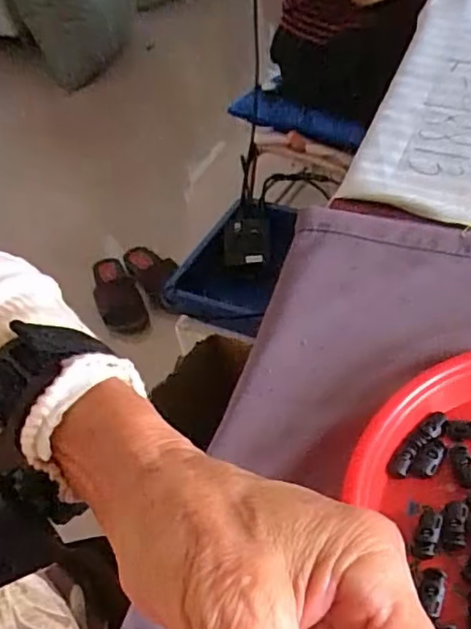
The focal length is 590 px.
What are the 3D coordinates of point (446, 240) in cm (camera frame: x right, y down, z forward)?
(18.6, -5.9, 49.6)

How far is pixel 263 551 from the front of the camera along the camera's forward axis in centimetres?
13.9

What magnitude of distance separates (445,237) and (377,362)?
0.15 m

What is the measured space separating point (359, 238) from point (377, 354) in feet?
0.43

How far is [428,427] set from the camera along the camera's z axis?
360 mm

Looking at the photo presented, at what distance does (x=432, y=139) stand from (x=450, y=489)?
1.323ft

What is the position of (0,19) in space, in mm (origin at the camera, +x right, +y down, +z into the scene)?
(-676, -861, 2143)

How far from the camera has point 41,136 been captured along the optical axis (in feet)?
6.69

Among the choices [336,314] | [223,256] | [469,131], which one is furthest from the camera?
[223,256]

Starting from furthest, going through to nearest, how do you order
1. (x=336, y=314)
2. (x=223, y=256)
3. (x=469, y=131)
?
(x=223, y=256) → (x=469, y=131) → (x=336, y=314)

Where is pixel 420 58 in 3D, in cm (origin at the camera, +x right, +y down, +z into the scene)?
(22.8, -28.8, 72.2)

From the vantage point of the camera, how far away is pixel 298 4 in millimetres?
1074

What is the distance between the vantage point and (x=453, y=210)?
52.6cm

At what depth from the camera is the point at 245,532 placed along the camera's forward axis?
5.68 inches

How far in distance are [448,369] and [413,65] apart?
472mm

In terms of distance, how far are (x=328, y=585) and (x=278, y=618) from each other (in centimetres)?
1.6

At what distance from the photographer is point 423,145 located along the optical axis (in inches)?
23.92

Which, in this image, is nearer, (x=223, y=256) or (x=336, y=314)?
(x=336, y=314)

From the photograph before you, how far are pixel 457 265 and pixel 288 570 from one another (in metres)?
0.39

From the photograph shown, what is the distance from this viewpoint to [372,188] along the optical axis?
1.851 feet

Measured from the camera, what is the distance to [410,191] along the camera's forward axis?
0.56 metres
